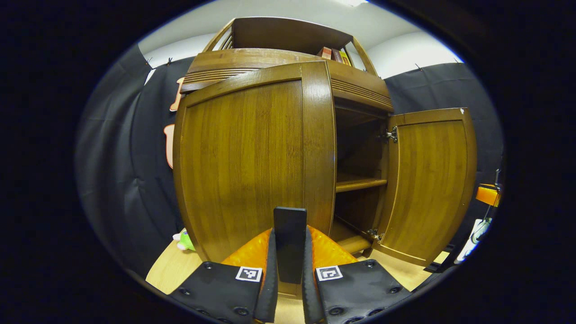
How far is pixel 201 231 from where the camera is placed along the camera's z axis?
0.22 metres

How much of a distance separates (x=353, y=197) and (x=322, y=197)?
1.580 ft

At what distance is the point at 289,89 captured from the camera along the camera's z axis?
0.520ft

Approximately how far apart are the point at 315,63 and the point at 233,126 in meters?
0.15

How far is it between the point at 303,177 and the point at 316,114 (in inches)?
3.28

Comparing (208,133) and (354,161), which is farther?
(354,161)

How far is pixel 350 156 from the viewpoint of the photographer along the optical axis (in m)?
0.58

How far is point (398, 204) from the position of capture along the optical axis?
0.33 meters

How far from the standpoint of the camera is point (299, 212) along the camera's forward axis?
11.1 centimetres

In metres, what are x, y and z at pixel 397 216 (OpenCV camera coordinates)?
(0.342, 0.185, 0.324)

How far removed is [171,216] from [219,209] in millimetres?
923

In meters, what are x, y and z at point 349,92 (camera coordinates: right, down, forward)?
(0.158, -0.203, 0.297)

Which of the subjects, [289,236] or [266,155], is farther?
[266,155]

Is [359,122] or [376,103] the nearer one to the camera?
[376,103]

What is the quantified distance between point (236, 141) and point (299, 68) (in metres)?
0.14

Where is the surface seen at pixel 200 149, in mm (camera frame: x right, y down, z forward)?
(-135, -26, 196)

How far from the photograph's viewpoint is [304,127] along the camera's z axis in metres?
0.16

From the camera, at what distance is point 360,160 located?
51.3 centimetres

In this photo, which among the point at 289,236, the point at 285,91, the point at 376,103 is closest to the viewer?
the point at 289,236

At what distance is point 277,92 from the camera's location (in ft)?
0.53

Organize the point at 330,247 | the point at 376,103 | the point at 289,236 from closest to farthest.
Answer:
1. the point at 330,247
2. the point at 289,236
3. the point at 376,103

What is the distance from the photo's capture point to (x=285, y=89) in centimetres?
15.9

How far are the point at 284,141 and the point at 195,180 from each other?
16.5cm
